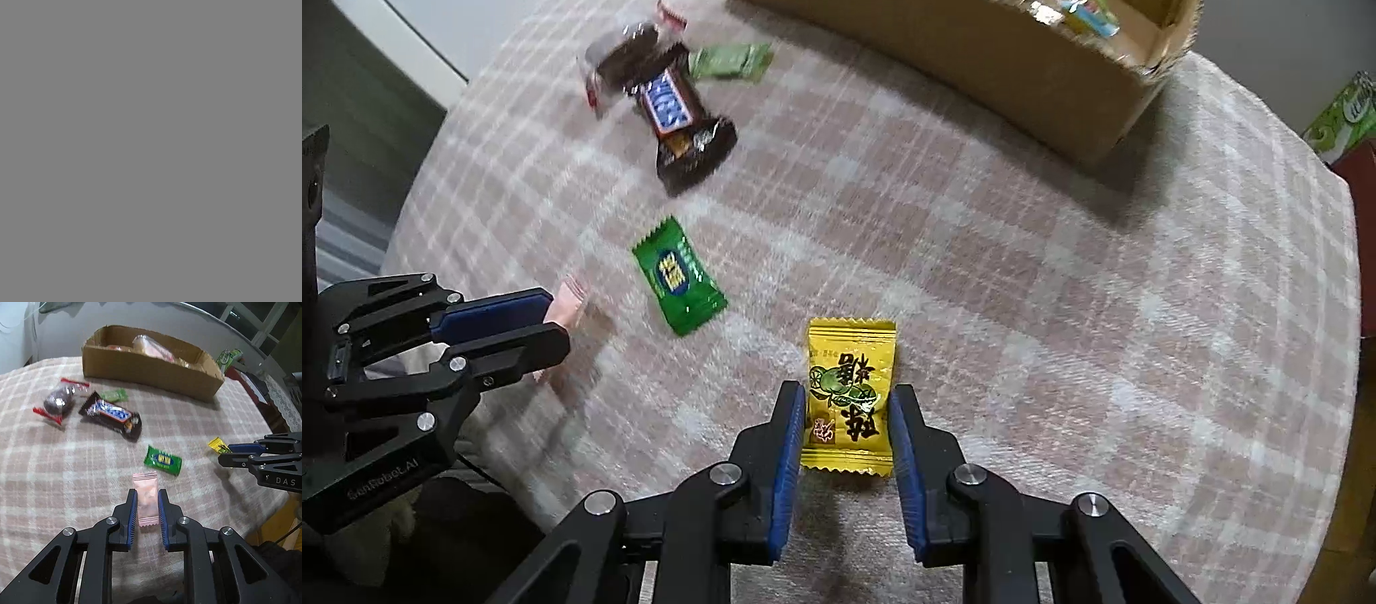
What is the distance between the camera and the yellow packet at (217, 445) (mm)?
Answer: 181
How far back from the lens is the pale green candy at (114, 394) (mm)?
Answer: 199
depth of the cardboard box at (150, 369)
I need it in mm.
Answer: 200
